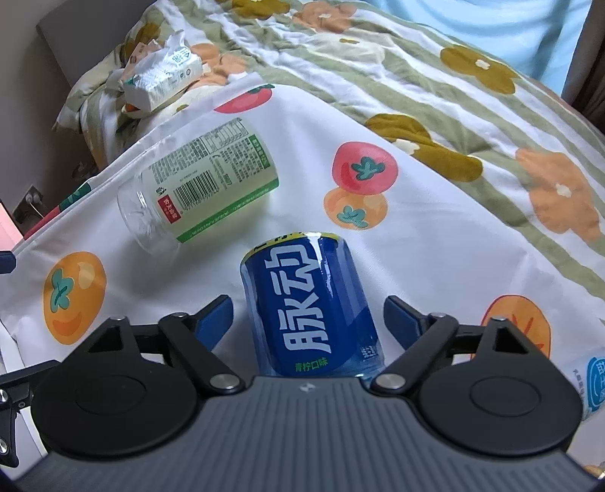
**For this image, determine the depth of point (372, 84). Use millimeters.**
611 millimeters

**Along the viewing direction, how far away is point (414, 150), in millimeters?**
476 millimeters

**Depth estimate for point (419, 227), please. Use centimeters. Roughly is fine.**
21 centimeters

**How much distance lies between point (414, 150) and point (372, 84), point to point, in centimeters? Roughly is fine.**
25 centimeters

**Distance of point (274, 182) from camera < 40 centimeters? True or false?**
True

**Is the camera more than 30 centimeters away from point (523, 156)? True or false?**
True

